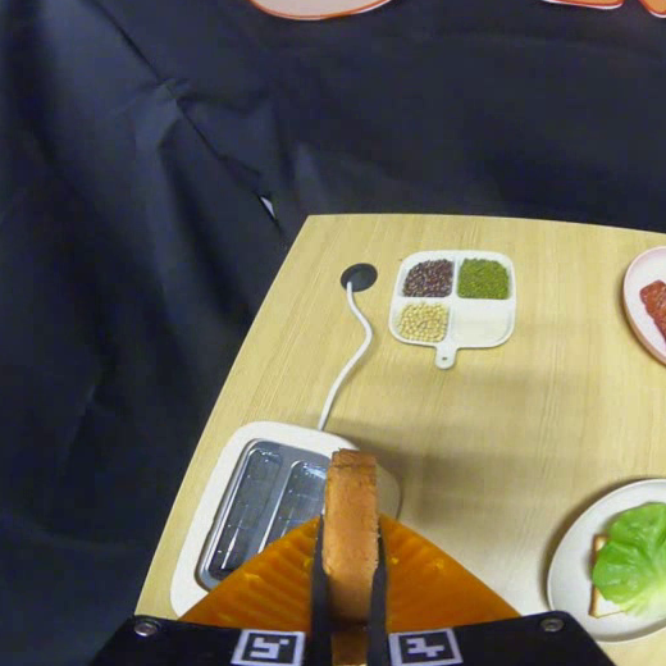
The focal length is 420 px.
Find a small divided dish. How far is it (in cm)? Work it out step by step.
Location: (479, 319)
Opposite edges: (391, 309), (515, 309)
Apparent size = 515 − 391 = 124 px
True size ≈ 15.7 cm
Distance from the camera = focal length × true size / apparent size = 420 × 15.7 / 124 = 53.2 cm
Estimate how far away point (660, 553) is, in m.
0.27
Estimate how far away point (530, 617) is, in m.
0.07
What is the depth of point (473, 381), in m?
0.47
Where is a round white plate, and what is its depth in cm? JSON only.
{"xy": [571, 592], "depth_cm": 29.7}
